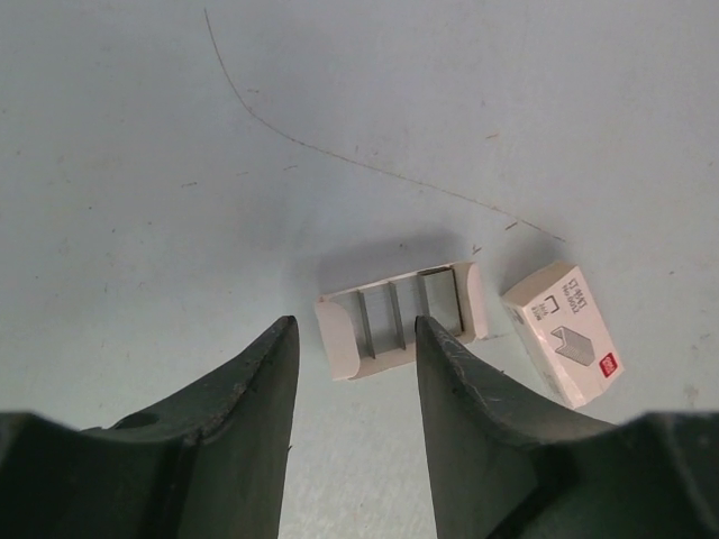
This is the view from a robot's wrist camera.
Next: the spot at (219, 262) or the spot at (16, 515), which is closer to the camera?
the spot at (16, 515)
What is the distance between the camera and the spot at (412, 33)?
18.2 cm
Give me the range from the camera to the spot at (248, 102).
16.7 cm
